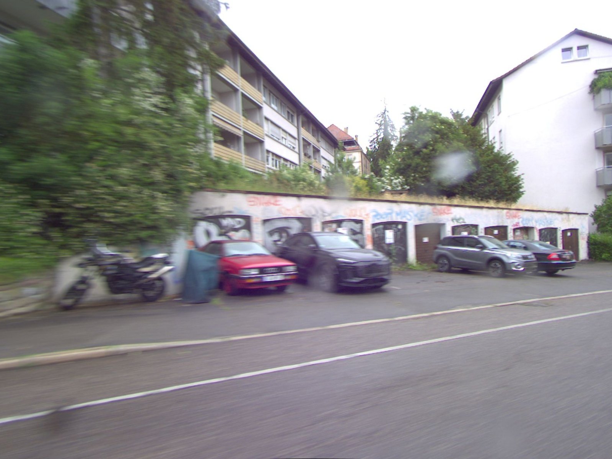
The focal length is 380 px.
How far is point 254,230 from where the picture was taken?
1388 cm

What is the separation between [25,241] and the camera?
7229 millimetres

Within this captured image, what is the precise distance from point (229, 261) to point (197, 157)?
3926mm

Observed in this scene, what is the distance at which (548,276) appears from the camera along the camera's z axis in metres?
14.1

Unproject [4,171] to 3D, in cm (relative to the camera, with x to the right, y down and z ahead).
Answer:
(-564, -104, 719)

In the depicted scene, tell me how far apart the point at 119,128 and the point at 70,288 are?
11.5 feet

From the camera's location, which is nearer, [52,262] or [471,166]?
[52,262]

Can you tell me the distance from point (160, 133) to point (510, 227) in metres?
20.0

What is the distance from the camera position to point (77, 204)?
7.96 meters

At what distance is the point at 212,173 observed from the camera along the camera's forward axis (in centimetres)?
1657

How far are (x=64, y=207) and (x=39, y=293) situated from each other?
170 centimetres

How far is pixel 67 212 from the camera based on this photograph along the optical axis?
7.99 metres

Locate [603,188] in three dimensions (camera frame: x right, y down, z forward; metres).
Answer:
(23.05, -3.07, 28.60)

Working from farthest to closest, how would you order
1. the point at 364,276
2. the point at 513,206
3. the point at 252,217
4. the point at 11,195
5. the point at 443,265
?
1. the point at 513,206
2. the point at 443,265
3. the point at 252,217
4. the point at 364,276
5. the point at 11,195

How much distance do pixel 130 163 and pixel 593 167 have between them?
109ft

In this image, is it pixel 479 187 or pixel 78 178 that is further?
pixel 479 187

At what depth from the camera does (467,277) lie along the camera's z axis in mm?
13281

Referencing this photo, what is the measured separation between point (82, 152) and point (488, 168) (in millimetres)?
25343

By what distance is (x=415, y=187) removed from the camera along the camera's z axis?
27414 millimetres

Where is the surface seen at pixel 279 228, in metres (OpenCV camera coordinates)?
(-1.01, -0.03, 14.41)

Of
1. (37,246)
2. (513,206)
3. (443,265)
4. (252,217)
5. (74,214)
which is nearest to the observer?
(37,246)

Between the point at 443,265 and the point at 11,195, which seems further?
the point at 443,265

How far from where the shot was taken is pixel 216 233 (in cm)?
1331
